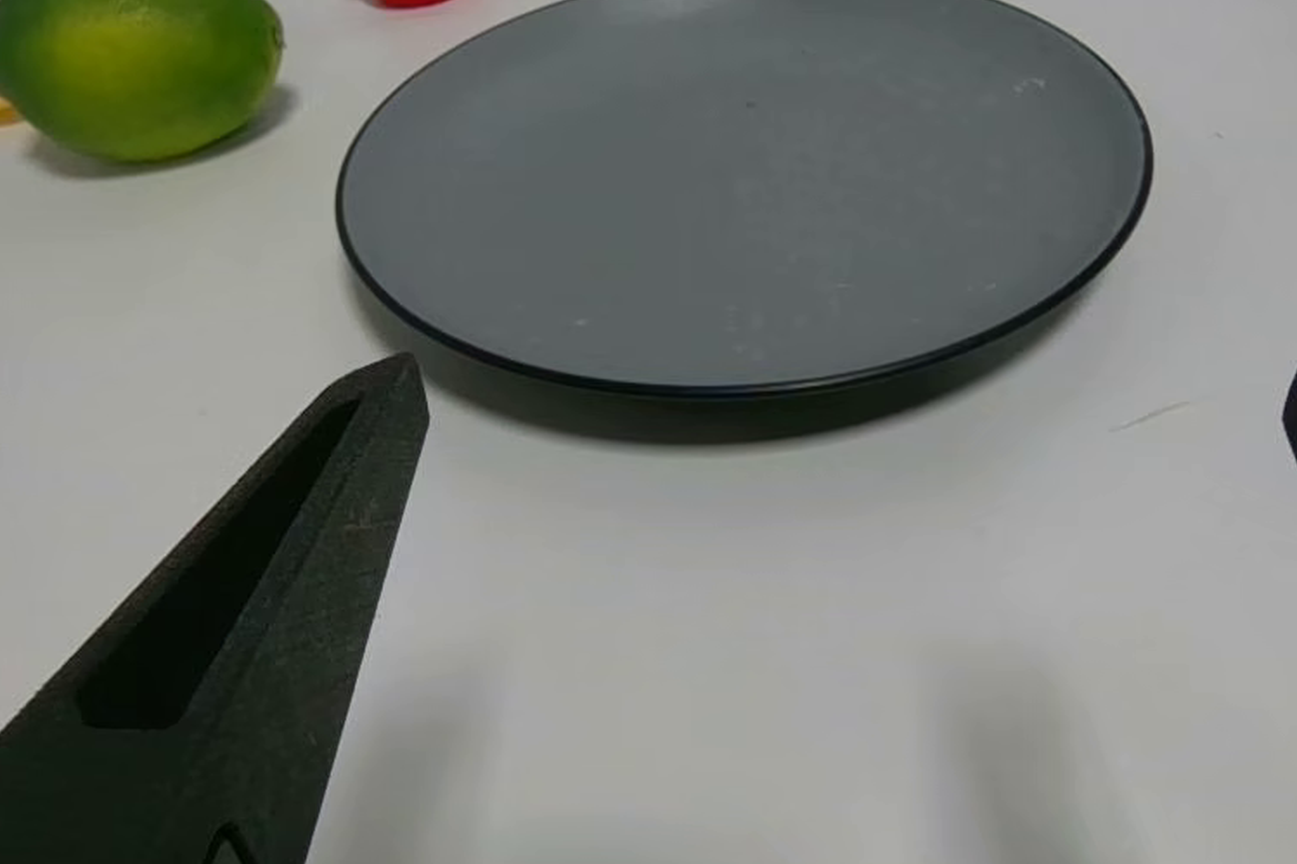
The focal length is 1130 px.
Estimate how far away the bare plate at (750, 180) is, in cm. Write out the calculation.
True size ≈ 21.5 cm
Edge pixels: (340, 182), (1147, 182)
Size in the image = 1147 - 340 = 807 px
Depth = focal length · true size / size in the image = 1130 · 21.5 / 807 = 30.1 cm
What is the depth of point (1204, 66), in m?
0.39
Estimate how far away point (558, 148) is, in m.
0.34
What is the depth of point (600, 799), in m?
0.19
